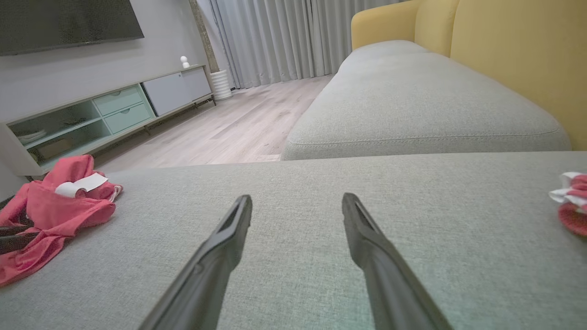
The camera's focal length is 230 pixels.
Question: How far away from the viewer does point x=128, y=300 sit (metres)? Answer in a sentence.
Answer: From the lens, point x=128, y=300 is about 0.173 m away.

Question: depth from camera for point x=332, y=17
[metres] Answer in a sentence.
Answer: Relative to the camera, point x=332, y=17 sits at a depth of 2.862 m.

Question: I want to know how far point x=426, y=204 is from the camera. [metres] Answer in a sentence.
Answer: The depth of point x=426, y=204 is 0.203 m.

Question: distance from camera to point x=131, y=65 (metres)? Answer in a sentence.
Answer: Seen from the camera, point x=131, y=65 lies at a depth of 2.181 m.

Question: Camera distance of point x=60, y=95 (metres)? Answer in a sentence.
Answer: Relative to the camera, point x=60, y=95 sits at a depth of 1.679 m.

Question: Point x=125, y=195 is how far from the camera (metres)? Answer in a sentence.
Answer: In camera coordinates, point x=125, y=195 has a depth of 0.344 m.

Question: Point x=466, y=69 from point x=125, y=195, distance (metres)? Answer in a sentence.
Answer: The distance separating point x=466, y=69 and point x=125, y=195 is roughly 0.960 m.

